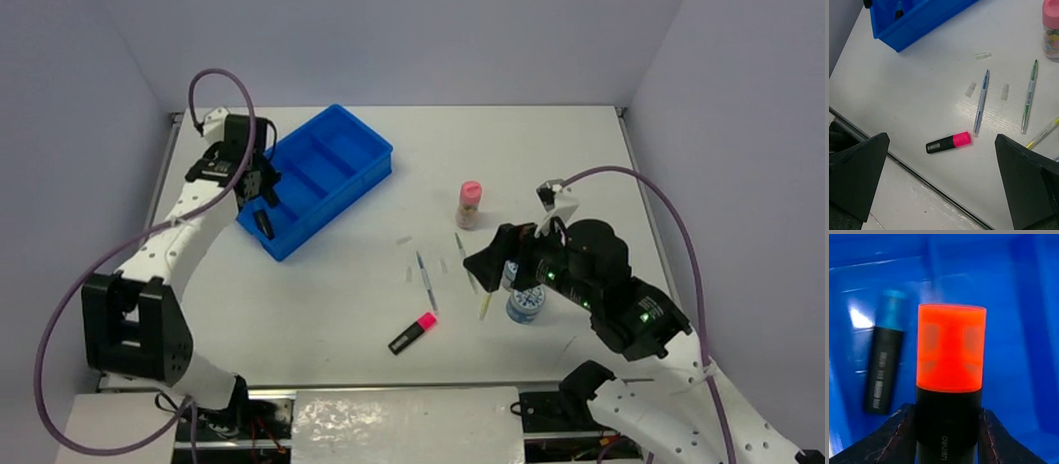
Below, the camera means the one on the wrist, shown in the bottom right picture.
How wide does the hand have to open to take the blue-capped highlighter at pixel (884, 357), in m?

Around 0.026m across.

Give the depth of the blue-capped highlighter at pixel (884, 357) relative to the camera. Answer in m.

It's 0.275m away.

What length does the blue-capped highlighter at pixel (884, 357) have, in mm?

Somewhere around 103mm.

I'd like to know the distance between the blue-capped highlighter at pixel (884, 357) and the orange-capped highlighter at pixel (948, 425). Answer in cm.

Somewhere around 15.9cm.

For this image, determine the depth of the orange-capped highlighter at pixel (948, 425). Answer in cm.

13.1cm, roughly.

